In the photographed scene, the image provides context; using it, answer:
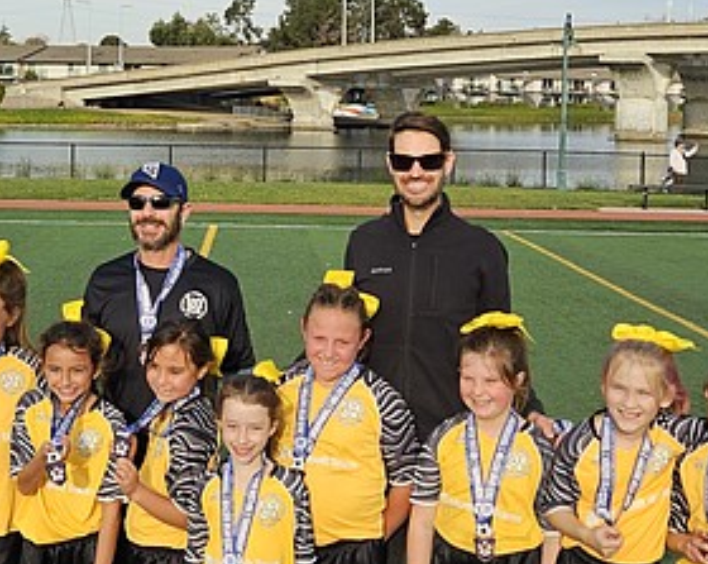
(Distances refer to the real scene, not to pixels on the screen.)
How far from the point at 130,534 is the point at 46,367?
0.56 meters

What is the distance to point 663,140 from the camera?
69232mm

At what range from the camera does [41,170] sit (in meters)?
38.9

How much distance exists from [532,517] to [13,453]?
4.97 ft

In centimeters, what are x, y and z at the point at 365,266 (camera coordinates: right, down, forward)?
(3, -5, 441)

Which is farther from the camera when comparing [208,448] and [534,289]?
[534,289]

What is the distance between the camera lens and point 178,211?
423cm

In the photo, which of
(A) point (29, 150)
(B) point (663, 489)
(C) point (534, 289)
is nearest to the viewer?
(B) point (663, 489)

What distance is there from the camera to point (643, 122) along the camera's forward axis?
70.6 meters

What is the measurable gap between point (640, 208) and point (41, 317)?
18035mm

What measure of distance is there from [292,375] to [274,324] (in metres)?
9.21

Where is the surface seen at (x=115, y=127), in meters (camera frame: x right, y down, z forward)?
(-13.13, -8.43, 76.01)

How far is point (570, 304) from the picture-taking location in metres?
15.3

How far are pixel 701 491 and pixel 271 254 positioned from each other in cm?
1598

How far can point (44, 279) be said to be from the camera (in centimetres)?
1618

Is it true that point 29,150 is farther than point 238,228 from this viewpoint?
Yes

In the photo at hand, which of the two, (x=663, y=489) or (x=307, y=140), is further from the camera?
(x=307, y=140)

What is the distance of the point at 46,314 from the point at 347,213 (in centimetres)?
1402

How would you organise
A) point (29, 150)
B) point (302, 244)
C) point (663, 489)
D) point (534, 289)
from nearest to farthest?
point (663, 489), point (534, 289), point (302, 244), point (29, 150)

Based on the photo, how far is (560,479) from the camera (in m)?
3.70

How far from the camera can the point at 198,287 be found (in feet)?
13.9

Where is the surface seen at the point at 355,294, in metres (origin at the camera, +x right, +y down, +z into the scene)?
(0.00, 0.04, 4.00)

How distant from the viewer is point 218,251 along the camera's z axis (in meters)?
19.4
